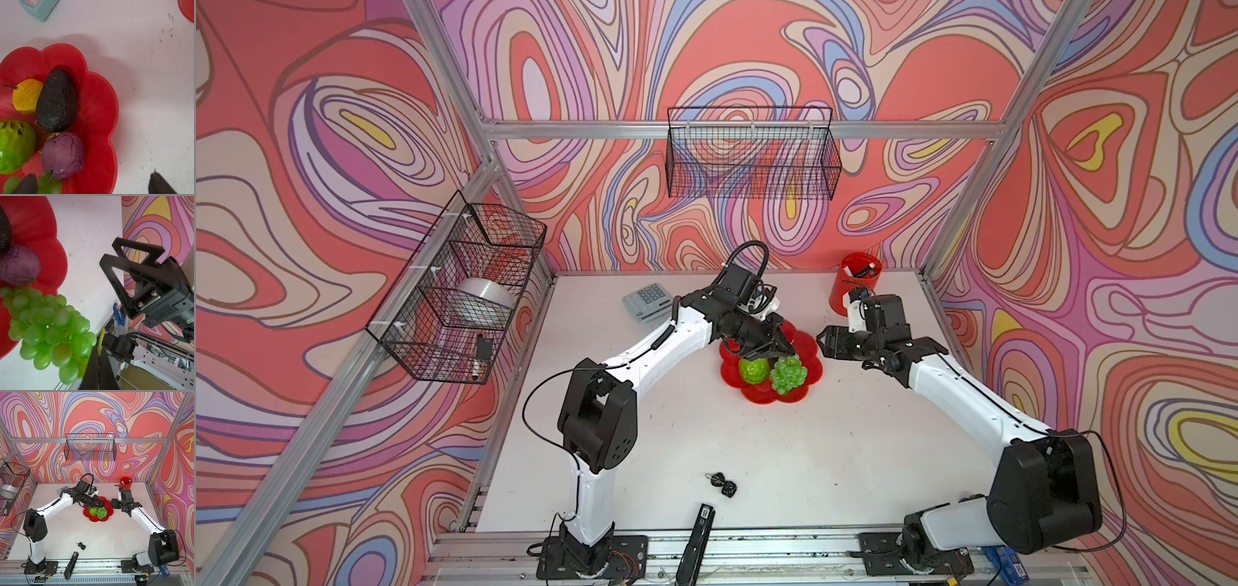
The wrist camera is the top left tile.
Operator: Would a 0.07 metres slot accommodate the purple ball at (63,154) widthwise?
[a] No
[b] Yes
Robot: b
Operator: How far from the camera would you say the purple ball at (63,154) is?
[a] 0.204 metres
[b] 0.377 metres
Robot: a
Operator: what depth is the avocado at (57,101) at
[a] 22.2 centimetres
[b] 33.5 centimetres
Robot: a
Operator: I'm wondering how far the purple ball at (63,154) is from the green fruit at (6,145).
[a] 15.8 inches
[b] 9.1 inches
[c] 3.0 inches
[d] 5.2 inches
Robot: c
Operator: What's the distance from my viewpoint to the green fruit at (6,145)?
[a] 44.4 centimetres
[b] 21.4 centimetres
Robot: b
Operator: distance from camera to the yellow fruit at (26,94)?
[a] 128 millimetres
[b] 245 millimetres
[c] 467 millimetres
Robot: b
